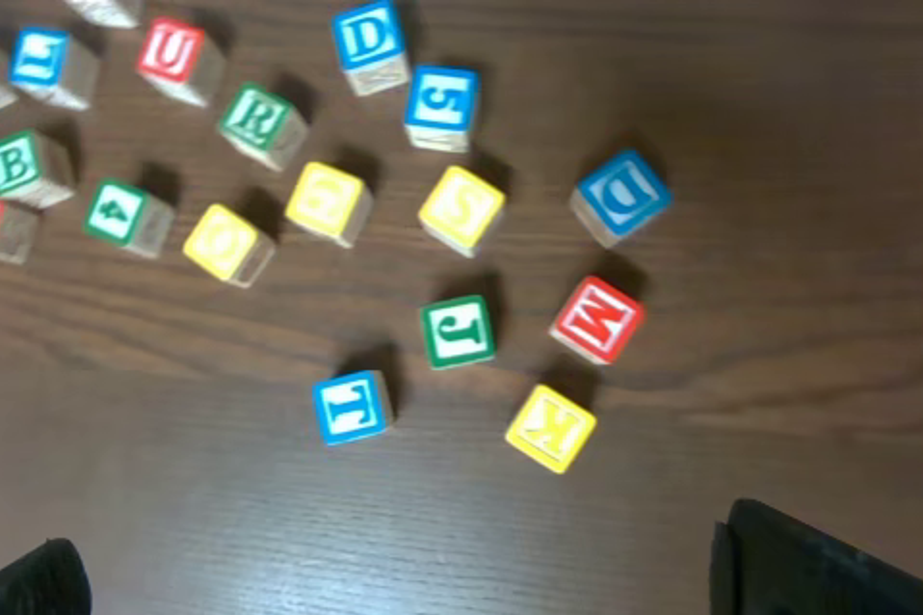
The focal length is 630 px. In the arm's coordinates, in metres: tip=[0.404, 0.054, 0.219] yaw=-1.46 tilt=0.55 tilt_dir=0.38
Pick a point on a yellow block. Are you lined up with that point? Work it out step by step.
Yellow block: pixel (553, 425)
Where the gripper would land: (457, 458)
Error right in the image ≈ 0.045 m
Error up in the image ≈ 0.018 m
Image right, in the arm's axes = (cos(yaw), sin(yaw)) = (cos(-1.46), sin(-1.46)) = (0.111, -0.994)
Image up, in the arm's axes = (-sin(yaw), cos(yaw)) = (0.994, 0.111)
Move = error right × image right + error up × image up = 0.045 × (0.111, -0.994) + 0.018 × (0.994, 0.111) = (0.023, -0.043) m
New position = tip + move = (0.404, 0.054) + (0.023, -0.043) = (0.427, 0.011) m
Distance to move = √(0.023² + (-0.043)²) = 0.049 m
Lined up (within 0.02 m)? 0.049 ≥ 0.02, so no
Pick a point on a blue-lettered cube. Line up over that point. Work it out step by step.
Blue-lettered cube: pixel (347, 396)
Where the gripper would land: (457, 458)
Error right in the image ≈ -0.050 m
Error up in the image ≈ 0.031 m
Image right, in the arm's axes = (cos(yaw), sin(yaw)) = (cos(-1.46), sin(-1.46)) = (0.111, -0.994)
Image up, in the arm's axes = (-sin(yaw), cos(yaw)) = (0.994, 0.111)
Move = error right × image right + error up × image up = -0.050 × (0.111, -0.994) + 0.031 × (0.994, 0.111) = (0.025, 0.053) m
New position = tip + move = (0.404, 0.054) + (0.025, 0.053) = (0.429, 0.107) m
Distance to move = √(0.025² + 0.053²) = 0.059 m
Lined up already (within 0.02 m)? 0.059 ≥ 0.02, so no
